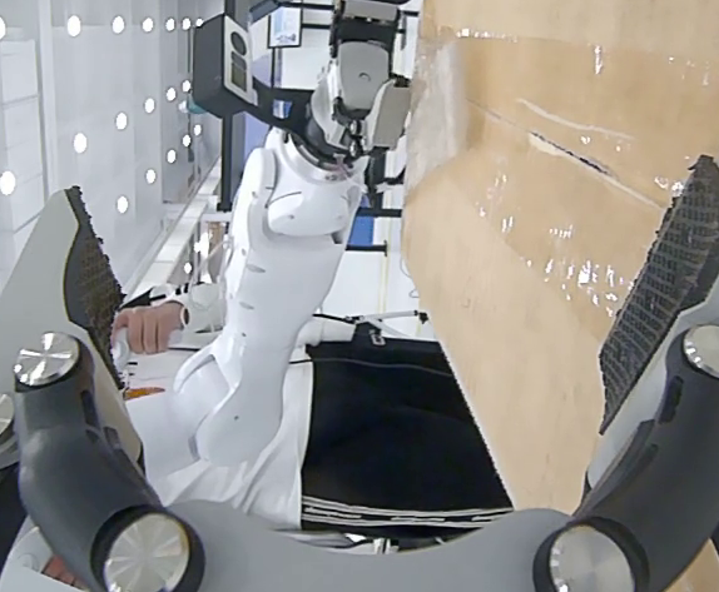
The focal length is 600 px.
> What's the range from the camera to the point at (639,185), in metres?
0.131
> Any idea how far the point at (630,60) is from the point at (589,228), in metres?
0.048
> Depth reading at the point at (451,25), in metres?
0.297
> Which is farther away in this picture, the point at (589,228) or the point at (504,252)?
point at (504,252)
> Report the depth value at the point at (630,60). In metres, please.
0.128
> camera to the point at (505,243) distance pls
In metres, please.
0.227
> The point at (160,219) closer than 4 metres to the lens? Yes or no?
No.
